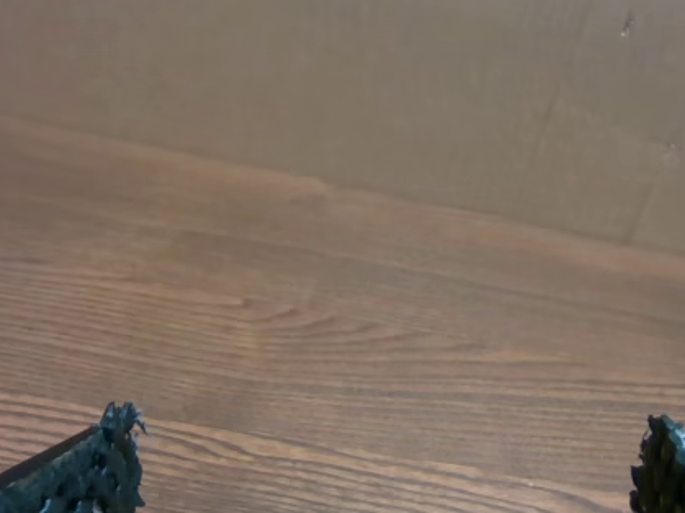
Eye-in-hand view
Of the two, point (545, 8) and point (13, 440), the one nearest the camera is point (13, 440).
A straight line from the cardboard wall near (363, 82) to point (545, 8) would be 198 mm long.
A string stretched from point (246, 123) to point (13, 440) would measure 410 mm.
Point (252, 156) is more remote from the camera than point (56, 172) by 88 mm.
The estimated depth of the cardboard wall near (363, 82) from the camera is 570 mm.
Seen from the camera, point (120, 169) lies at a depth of 565 mm.
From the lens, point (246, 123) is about 607 mm away.
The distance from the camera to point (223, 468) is 280 mm.
